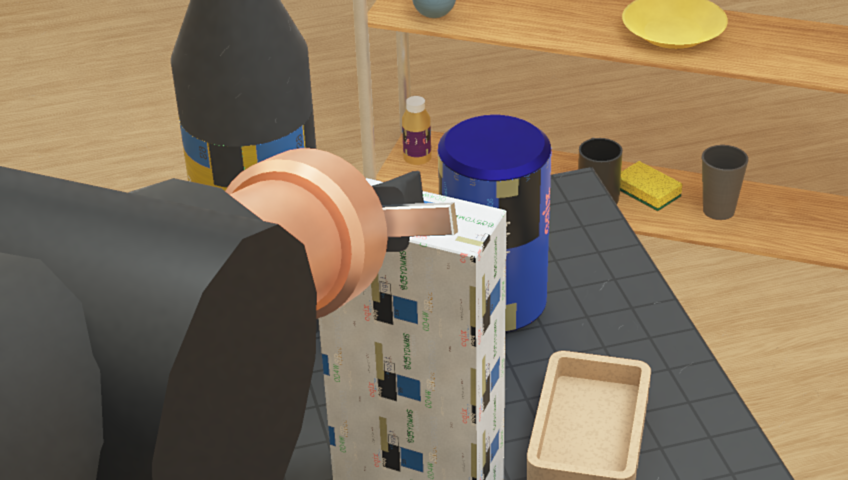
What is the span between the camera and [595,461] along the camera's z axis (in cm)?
82.2

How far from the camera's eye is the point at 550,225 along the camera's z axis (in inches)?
39.39

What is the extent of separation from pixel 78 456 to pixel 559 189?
69.2cm

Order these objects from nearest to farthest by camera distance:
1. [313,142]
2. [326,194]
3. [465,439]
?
[326,194] < [465,439] < [313,142]

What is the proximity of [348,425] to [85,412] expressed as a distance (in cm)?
40.0

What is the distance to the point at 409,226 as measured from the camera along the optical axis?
578 millimetres

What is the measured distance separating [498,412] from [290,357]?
32.1cm

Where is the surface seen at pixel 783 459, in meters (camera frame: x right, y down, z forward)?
(0.461, 0.281, 1.909)

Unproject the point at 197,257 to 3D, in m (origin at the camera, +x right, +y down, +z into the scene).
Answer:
(-0.061, 0.005, 0.399)

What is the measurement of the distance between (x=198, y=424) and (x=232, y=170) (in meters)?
0.436

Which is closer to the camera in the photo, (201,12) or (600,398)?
(201,12)

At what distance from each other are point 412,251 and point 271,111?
0.166 metres

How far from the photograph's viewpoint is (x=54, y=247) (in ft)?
1.326

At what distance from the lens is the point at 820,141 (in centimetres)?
248.4

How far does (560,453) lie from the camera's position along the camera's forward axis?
0.828 meters

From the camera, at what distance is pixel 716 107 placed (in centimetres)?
257.5

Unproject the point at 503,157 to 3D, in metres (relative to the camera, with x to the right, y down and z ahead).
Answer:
(0.045, -0.047, 0.850)

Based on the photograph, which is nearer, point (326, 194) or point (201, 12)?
point (326, 194)

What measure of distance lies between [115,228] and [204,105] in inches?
15.80

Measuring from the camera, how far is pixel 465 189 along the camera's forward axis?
0.850 m

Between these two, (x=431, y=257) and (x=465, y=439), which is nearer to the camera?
(x=431, y=257)

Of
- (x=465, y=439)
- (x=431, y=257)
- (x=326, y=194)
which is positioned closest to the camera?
(x=326, y=194)

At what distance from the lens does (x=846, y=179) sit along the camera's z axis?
94.30 inches
